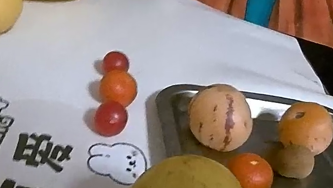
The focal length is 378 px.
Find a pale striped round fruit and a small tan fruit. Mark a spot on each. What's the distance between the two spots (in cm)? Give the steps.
Pale striped round fruit: pixel (220, 116), depth ≈ 26.6 cm
Small tan fruit: pixel (293, 159), depth ≈ 26.8 cm
Gap in the image plane ≈ 6.3 cm
Depth gap = 26.8 − 26.6 = 0.2 cm
Total distance = √(gap in the image plane² + depth gap²) = √(6.3² + 0.2²) = 6.3 cm
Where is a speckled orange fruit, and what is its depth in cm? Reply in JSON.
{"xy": [306, 126], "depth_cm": 28.4}
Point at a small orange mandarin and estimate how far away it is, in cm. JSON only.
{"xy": [250, 175], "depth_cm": 23.5}
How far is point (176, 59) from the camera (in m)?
0.398
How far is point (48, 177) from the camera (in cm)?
21.6
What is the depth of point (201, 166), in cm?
14.2
